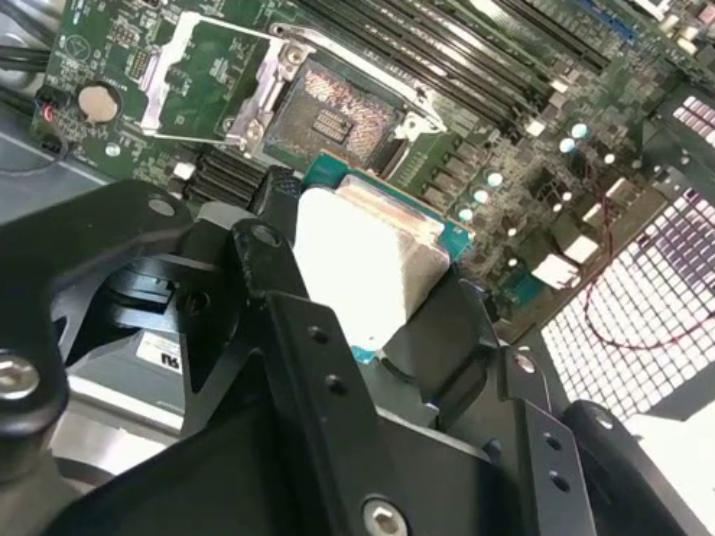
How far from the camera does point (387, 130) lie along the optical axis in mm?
308

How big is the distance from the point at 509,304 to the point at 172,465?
1.100 feet

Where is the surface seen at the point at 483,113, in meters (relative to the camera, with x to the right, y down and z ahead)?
(0.066, -0.081, 0.305)

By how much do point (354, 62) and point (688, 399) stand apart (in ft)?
0.698

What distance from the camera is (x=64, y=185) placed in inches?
11.74

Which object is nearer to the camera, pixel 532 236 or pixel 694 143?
pixel 694 143

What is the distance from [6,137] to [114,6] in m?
0.096

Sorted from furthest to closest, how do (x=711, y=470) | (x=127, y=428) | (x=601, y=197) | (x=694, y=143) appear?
(x=711, y=470)
(x=601, y=197)
(x=694, y=143)
(x=127, y=428)

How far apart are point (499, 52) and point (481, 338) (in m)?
0.206

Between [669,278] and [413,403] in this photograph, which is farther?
[413,403]

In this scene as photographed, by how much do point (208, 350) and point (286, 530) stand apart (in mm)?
47

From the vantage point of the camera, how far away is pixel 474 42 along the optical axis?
28.4 cm

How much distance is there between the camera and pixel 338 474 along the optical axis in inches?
2.49

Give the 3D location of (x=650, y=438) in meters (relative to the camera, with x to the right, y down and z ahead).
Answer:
(0.124, 0.072, 0.247)

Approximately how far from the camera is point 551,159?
323 mm

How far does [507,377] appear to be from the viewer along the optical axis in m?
0.112

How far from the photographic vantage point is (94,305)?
9.6cm

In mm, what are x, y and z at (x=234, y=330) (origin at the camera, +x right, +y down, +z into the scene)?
(-21, 11, 98)

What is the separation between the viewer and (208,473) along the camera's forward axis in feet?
0.209

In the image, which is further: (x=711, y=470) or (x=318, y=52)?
(x=711, y=470)

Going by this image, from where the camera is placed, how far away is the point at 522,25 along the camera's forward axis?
0.280 meters

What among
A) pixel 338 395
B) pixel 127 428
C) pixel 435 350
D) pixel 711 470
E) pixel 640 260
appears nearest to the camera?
pixel 338 395

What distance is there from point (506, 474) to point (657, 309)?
22.5 centimetres
